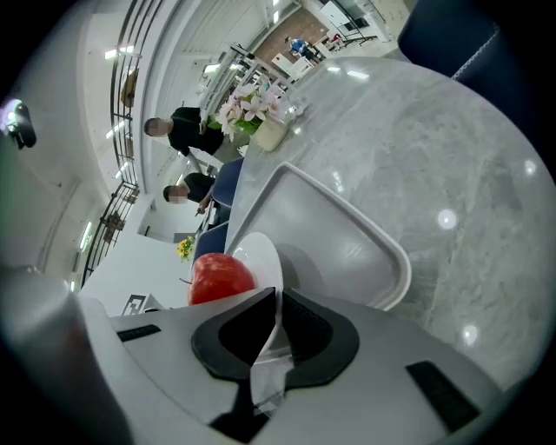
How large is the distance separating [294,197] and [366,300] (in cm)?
16.1

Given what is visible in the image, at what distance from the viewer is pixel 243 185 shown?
0.490 m

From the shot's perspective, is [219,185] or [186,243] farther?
[186,243]

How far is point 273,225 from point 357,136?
0.193 m

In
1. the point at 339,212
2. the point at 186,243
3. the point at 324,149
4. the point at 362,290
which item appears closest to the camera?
the point at 362,290

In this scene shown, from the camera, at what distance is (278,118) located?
0.927ft

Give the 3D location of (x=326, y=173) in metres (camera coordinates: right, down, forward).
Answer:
(0.070, -0.077, 0.181)

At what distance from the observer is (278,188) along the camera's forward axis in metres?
0.242

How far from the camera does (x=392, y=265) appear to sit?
0.082 meters

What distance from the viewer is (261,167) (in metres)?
0.401

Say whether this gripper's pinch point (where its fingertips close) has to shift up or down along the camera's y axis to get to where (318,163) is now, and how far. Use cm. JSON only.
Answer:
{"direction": "up", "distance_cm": 15.4}

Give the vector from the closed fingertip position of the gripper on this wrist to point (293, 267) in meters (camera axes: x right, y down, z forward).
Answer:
(0.026, 0.002, 0.060)

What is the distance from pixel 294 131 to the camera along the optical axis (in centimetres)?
30.2

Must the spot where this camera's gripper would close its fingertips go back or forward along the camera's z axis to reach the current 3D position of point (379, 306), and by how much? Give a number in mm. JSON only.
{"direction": "back", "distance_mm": 26}

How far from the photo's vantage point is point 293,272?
164 mm

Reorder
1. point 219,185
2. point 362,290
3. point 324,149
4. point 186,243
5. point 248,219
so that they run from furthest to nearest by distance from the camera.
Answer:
1. point 186,243
2. point 219,185
3. point 248,219
4. point 324,149
5. point 362,290

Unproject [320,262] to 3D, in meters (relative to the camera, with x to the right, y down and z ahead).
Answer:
(0.046, 0.042, 0.139)

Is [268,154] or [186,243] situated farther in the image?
[186,243]

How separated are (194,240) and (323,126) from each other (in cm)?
123.8

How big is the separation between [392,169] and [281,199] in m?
0.168

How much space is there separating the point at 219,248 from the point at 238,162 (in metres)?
0.497

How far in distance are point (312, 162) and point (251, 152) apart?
1.577 feet

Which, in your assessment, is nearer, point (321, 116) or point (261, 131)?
point (321, 116)

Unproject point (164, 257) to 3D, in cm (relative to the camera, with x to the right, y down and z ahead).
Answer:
(-212.0, 60.4, 194.7)

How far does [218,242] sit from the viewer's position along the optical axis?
531 mm

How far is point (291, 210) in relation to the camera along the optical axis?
0.656 feet

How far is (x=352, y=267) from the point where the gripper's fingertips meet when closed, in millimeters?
76
